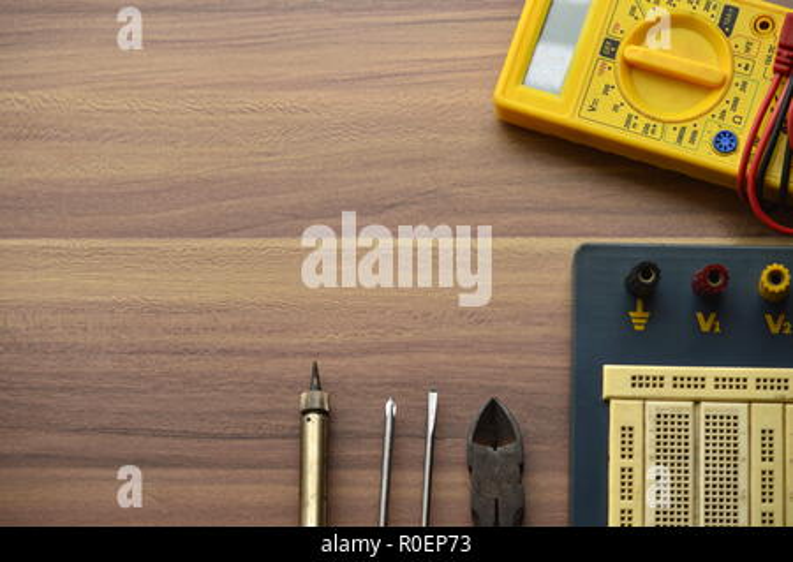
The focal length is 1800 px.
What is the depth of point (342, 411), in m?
0.600
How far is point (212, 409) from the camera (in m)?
0.602
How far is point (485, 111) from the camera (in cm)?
61.9
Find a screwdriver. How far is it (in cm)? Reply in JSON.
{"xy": [386, 460], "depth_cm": 59.3}
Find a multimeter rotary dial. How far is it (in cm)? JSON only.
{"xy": [674, 67], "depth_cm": 60.6}
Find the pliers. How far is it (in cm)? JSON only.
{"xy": [496, 467], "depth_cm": 58.9}
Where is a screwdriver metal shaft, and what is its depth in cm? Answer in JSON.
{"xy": [429, 457], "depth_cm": 59.3}
